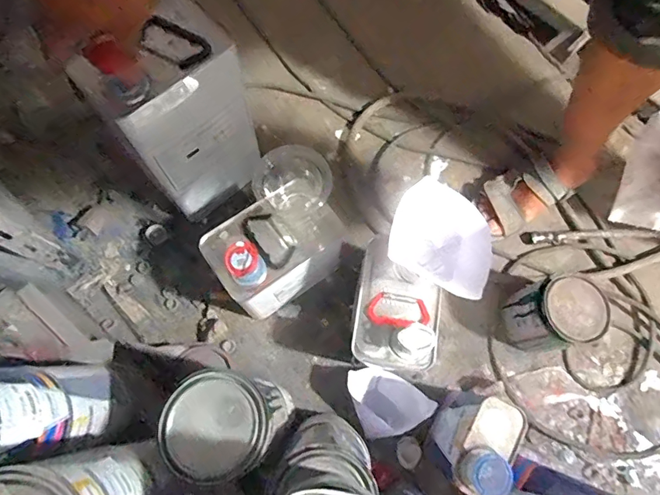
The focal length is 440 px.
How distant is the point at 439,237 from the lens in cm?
51.6

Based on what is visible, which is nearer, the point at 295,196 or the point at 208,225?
the point at 295,196

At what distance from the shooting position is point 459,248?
1.714 feet

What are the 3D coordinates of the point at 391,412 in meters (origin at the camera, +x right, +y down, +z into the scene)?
(0.095, 0.250, 0.660)

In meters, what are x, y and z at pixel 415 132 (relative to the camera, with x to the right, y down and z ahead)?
(0.165, -0.223, 0.839)

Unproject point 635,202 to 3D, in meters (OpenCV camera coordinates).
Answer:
(0.296, -0.043, 0.407)

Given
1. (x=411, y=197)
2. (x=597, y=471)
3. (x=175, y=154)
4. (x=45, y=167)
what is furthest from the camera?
(x=45, y=167)

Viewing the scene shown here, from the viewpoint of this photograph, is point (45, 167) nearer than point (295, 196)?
No

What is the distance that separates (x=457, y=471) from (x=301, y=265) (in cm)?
31.7

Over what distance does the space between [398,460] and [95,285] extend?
21.67 inches

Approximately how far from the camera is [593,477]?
2.165ft

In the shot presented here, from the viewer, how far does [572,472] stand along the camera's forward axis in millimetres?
675

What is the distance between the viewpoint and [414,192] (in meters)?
0.499

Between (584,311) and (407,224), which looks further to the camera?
(584,311)

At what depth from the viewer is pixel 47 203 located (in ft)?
2.432

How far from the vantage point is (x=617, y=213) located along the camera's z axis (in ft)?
1.366

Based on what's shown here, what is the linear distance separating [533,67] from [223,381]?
2.792ft

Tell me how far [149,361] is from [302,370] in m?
0.232

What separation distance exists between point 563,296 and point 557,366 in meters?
0.173

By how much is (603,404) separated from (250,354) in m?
0.580

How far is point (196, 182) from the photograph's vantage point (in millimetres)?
676

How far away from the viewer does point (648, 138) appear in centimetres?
41.6

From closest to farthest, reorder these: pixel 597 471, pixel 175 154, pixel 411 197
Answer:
pixel 411 197
pixel 175 154
pixel 597 471
